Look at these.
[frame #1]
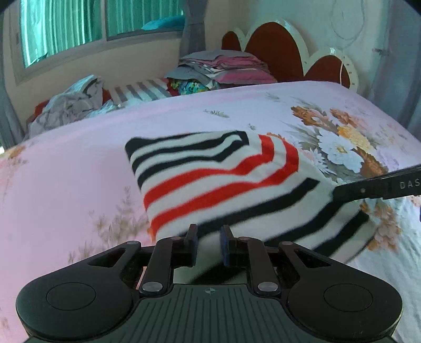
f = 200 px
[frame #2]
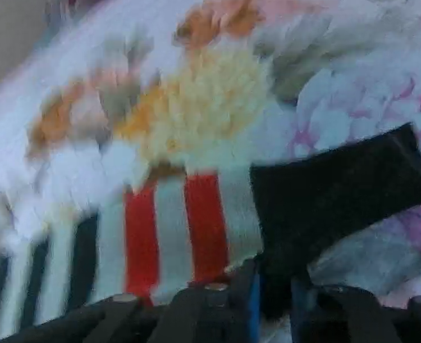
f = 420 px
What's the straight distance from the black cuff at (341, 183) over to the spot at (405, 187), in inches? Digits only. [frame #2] 0.9
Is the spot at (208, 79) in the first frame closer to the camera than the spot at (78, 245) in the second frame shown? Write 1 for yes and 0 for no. 0
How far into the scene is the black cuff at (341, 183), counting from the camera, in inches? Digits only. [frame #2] 5.7
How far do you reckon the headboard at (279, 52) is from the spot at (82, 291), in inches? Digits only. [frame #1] 63.1
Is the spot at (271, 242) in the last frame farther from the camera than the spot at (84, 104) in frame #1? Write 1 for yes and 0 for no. 0
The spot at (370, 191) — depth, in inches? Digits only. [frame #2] 5.5
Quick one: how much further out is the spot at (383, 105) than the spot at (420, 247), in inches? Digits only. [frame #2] 2.2
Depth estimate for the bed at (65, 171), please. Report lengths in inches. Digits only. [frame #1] 10.9
